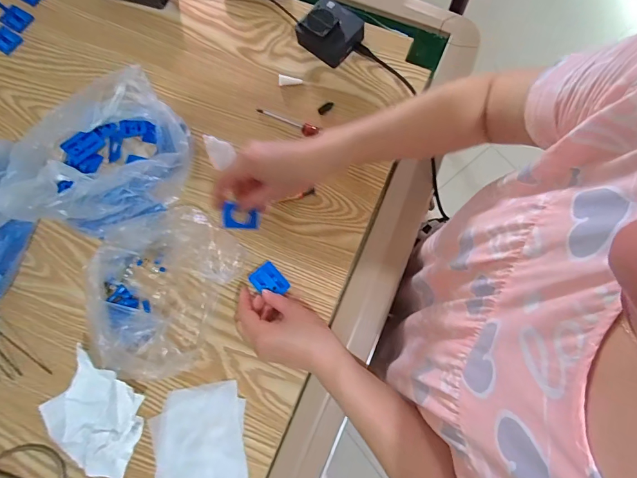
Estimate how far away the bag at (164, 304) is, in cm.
44.5
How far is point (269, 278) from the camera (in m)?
0.46
